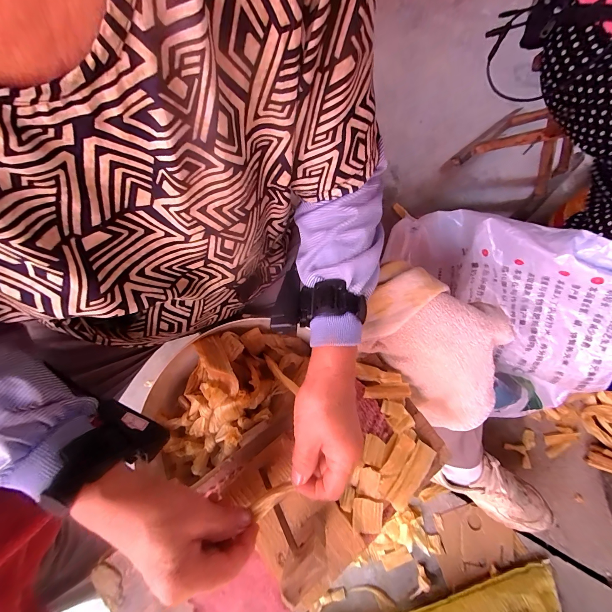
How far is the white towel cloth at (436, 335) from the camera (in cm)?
39.7
